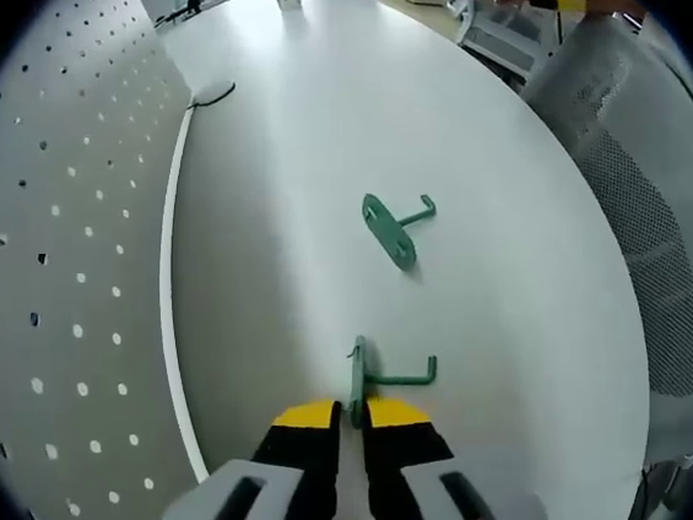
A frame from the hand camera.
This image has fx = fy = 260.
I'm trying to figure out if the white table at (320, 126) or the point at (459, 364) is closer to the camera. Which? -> point at (459, 364)
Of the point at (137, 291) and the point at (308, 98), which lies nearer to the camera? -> point at (137, 291)
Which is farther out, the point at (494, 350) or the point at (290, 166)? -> point at (290, 166)
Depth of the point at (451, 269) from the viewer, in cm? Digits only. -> 13.8
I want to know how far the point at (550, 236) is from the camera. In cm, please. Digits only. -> 13.8
